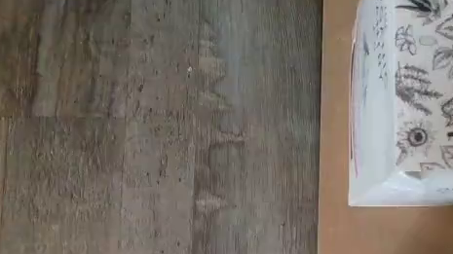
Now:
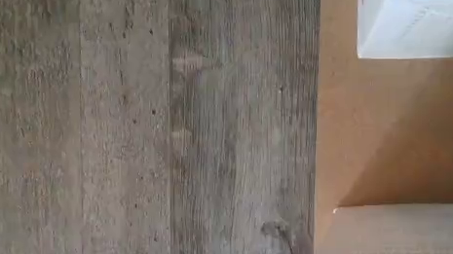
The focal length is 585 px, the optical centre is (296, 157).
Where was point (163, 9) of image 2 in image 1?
[190, 162]
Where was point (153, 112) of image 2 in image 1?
[178, 244]
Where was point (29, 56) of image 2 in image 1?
[78, 199]
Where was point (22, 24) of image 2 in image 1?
[75, 173]
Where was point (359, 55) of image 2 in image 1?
[350, 204]
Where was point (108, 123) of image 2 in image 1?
[140, 253]
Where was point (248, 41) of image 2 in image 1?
[257, 187]
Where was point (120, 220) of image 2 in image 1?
out of view
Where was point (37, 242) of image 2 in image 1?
out of view
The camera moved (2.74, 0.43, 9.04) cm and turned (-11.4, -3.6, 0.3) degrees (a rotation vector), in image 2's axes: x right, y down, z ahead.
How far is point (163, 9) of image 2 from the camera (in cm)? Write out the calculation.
Same point in image 1: (190, 162)
Lens distortion: small
Corrected for the turn = (190, 162) rotated by (11.4, 3.6, -0.3) degrees = (226, 45)
Parallax in x = 226 − 163 = 63 px
Pixels from centre = 226 − 296 = -70 px
Depth = (focal length × move right − pixels from centre × move ahead) / parallax = (585 × 2.74 − (-70) × 9.04) / 63 = (1602.9 − (-632.8)) / 63 = 2235.7 / 63 = 35.5 cm
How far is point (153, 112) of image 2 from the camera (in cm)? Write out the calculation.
Same point in image 1: (178, 244)
Lens distortion: small
Corrected for the turn = (178, 244) rotated by (11.4, 3.6, -0.3) degrees = (217, 127)
Parallax in x = 217 − 153 = 64 px
Pixels from centre = 217 − 296 = -79 px
Depth = (focal length × move right − pixels from centre × move ahead) / parallax = (585 × 2.74 − (-79) × 9.04) / 64 = (1602.9 − (-714.16)) / 64 = 2317.06 / 64 = 36.2 cm
